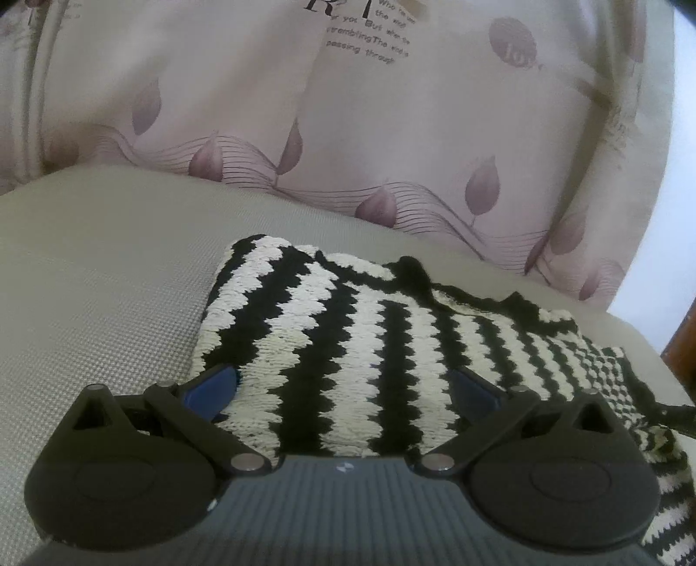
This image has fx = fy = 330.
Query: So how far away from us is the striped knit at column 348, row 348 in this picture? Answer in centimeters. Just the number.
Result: 17.4
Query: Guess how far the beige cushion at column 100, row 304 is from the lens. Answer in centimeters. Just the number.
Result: 15.8
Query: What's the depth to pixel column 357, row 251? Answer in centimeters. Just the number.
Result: 34.3
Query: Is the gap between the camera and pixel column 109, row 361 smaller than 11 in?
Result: yes
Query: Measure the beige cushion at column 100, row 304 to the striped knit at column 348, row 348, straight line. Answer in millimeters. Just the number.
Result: 154
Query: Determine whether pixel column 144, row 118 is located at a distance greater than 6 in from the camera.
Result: yes
